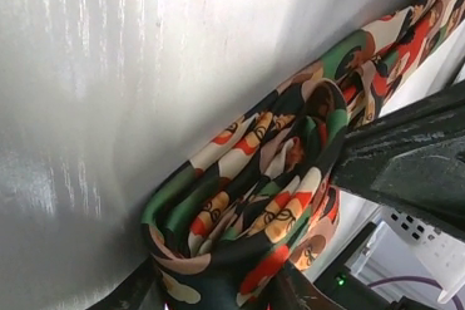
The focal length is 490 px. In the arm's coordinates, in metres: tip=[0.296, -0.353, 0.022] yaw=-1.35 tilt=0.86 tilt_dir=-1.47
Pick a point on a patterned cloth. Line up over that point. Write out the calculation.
Patterned cloth: pixel (250, 206)
Going straight down, the gripper lands at: (207, 267)
Gap right in the image ≈ 0.012 m
Gap up in the image ≈ 0.024 m
Image right, in the arm's axes = (cos(yaw), sin(yaw)) = (cos(-1.35), sin(-1.35)) = (0.219, -0.976)
Image up, in the arm's axes = (-sin(yaw), cos(yaw)) = (0.976, 0.219)
Move = gap right × image right + gap up × image up = 0.012 × (0.219, -0.976) + 0.024 × (0.976, 0.219) = (0.026, -0.006) m
Target = tip + move = (0.296, -0.353) + (0.026, -0.006) = (0.322, -0.359) m
Distance to move = √(0.026² + (-0.006)²) = 0.027 m
Lined up before the move (within 0.02 m)? 0.027 ≥ 0.02, so no
